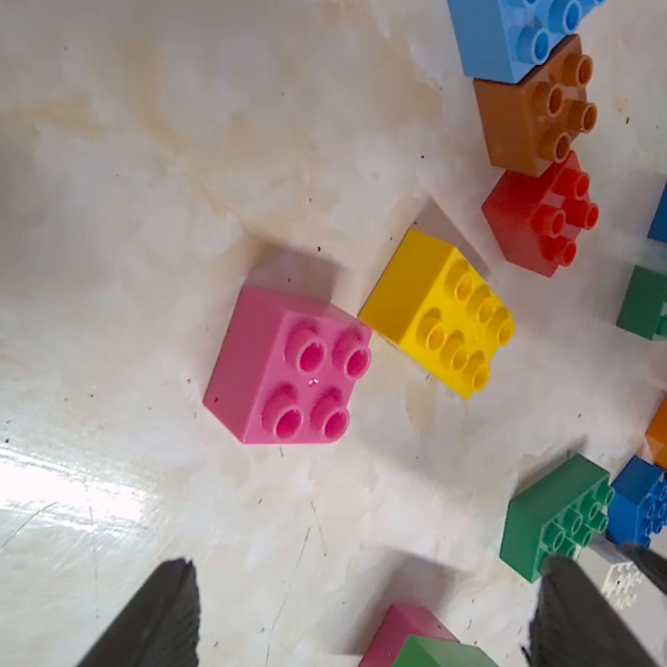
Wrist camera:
If the yellow brick @ (430, 308) were picked up and set down at the small pink brick @ (294, 359), it would have traveled across the image to the left.
Vertical direction in the photo, the small pink brick @ (294, 359) to the green brick @ (560, 510): down.
If the yellow brick @ (430, 308) were picked up and set down at the green brick @ (560, 510), it would have traveled across the image to the right.
